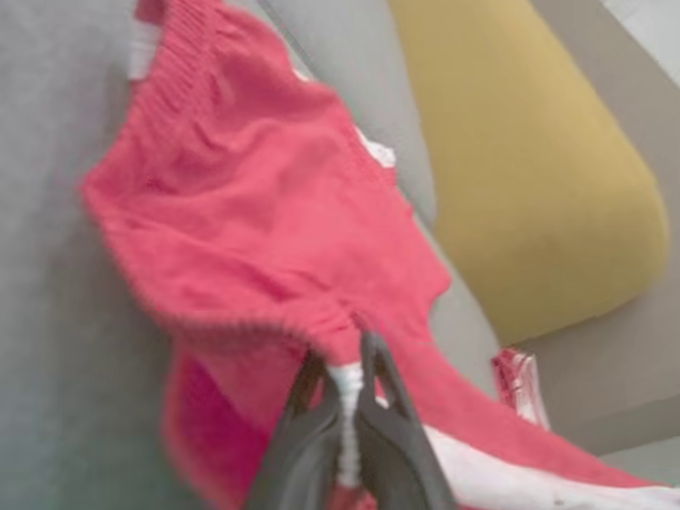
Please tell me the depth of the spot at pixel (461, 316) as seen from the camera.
19.0 in

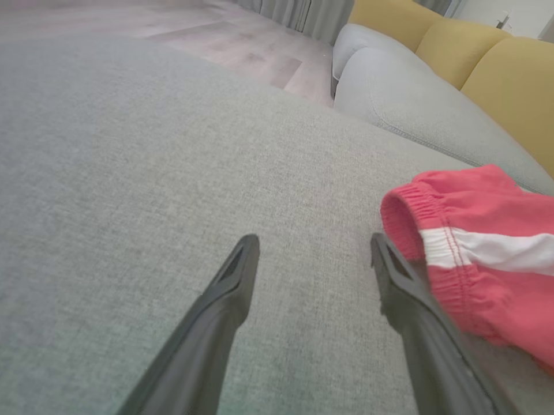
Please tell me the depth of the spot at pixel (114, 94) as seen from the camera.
9.6 in

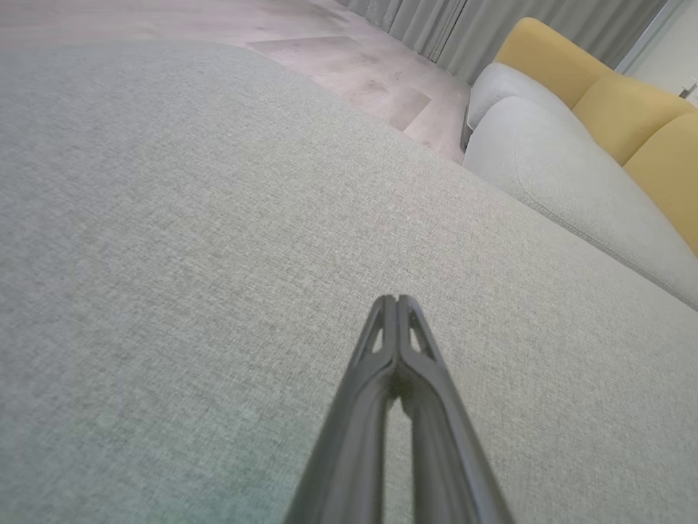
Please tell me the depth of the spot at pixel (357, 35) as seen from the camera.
101.6 in

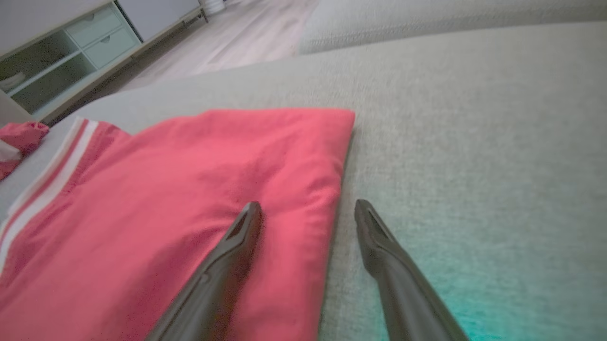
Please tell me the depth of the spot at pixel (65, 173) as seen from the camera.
6.3 in

